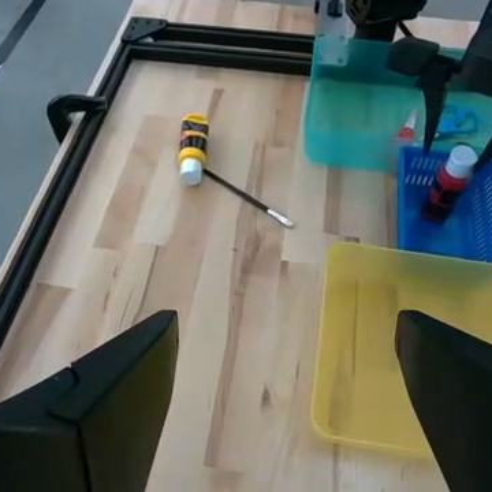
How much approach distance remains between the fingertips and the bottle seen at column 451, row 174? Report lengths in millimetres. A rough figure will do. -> 371 mm.
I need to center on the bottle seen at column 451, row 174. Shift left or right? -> Right.
